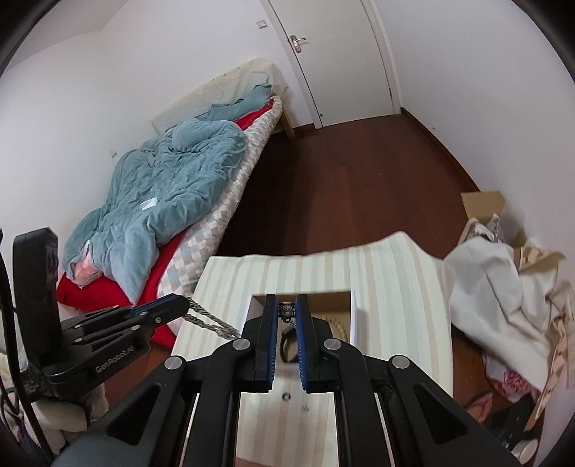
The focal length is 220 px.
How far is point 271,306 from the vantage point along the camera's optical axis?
109mm

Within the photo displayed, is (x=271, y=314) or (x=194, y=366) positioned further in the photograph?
(x=271, y=314)

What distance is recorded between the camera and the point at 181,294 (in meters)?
0.56

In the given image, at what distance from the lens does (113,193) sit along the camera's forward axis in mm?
1440

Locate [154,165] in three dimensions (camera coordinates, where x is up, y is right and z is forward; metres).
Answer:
(0.615, -1.032, 1.442)

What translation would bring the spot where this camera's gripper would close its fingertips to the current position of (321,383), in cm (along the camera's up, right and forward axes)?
(-1.1, 1.1, -6.5)

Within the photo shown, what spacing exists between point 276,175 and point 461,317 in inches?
60.90

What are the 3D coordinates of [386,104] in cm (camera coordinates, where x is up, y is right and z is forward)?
(140.7, 101.7, 174.2)

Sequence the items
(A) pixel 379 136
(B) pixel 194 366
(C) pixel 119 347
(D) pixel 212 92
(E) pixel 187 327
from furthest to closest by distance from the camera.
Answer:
(D) pixel 212 92 → (A) pixel 379 136 → (E) pixel 187 327 → (C) pixel 119 347 → (B) pixel 194 366

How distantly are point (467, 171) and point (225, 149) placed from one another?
1.31 metres

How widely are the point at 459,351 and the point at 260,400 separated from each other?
0.69 m

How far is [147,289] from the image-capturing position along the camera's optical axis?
535 mm

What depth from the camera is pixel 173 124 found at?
2.06 meters

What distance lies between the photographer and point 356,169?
1.40 m

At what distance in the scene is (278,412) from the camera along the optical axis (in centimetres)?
28.8

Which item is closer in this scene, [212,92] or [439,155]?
[439,155]

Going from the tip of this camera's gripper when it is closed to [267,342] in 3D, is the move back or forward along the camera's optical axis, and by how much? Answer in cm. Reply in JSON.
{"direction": "back", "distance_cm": 4.8}

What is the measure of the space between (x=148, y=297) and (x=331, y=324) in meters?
0.50

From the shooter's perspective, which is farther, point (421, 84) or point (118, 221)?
point (421, 84)

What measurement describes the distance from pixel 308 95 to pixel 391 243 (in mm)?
2009

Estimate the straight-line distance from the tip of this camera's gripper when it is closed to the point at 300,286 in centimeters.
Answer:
31.9

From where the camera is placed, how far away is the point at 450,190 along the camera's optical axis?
98.5 cm

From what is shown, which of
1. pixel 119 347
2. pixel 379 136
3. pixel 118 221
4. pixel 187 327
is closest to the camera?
pixel 119 347

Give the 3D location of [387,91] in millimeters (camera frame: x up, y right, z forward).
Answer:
(1495, 992, 1626)

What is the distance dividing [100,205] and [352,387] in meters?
2.26

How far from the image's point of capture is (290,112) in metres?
2.00

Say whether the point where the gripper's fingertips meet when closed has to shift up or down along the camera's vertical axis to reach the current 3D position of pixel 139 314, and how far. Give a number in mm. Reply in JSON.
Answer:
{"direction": "down", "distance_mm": 22}
